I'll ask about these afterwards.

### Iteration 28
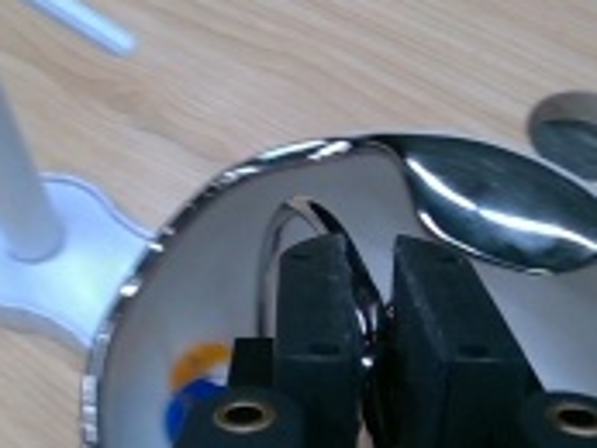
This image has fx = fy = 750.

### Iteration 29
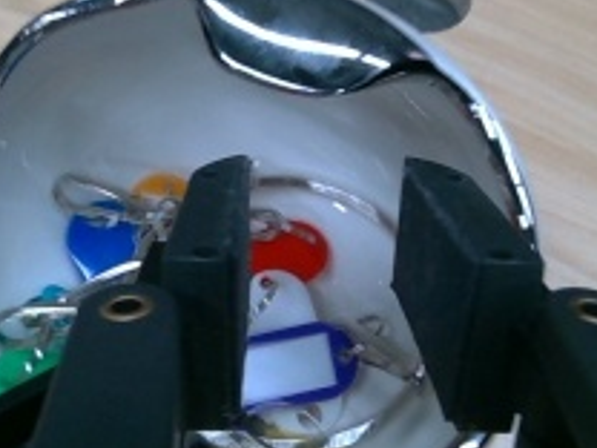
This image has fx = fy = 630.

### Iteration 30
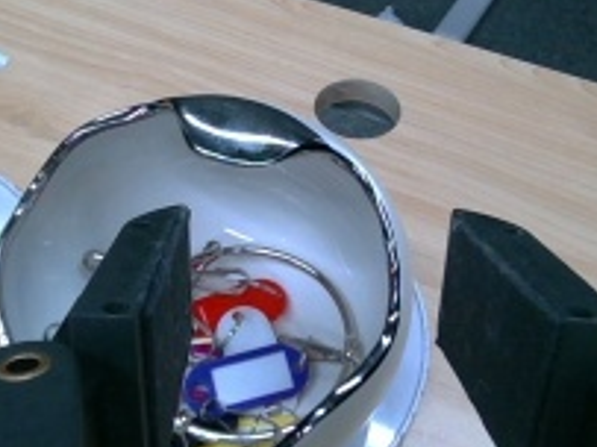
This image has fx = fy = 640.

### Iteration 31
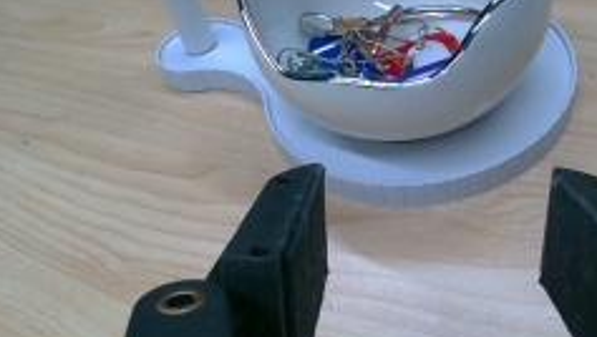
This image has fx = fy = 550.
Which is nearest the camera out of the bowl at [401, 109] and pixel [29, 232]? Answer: the bowl at [401, 109]
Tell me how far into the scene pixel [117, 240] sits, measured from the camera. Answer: 11.3 in
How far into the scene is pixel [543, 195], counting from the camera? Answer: 9.2 in
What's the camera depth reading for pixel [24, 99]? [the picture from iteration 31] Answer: 15.8 in
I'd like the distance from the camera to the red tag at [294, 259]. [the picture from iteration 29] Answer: 7.6 in
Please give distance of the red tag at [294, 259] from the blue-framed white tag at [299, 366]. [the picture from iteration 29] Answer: 1.3 in
